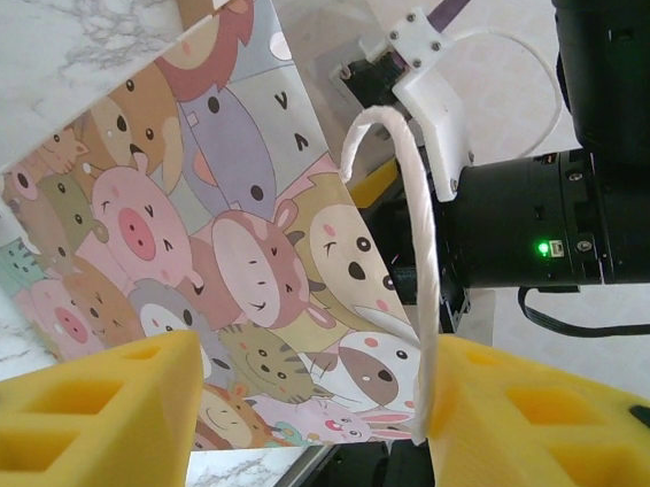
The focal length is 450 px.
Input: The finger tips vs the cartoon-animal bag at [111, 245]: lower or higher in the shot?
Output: Lower.
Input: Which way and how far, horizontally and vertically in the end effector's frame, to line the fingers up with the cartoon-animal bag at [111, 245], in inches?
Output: 3.7 in to the left; 1.7 in down.
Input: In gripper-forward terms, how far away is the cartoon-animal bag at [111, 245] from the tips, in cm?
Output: 10.4 cm.
